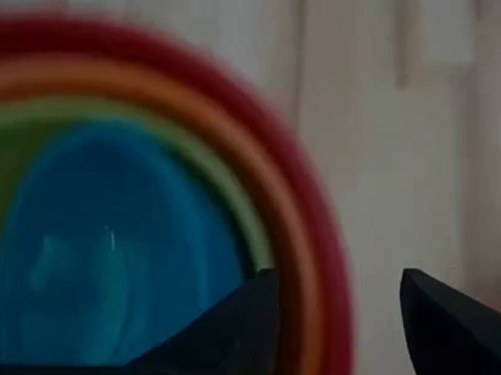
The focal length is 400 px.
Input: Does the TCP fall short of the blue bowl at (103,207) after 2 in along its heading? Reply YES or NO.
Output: YES
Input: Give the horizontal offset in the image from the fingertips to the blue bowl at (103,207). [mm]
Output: Left by 101 mm
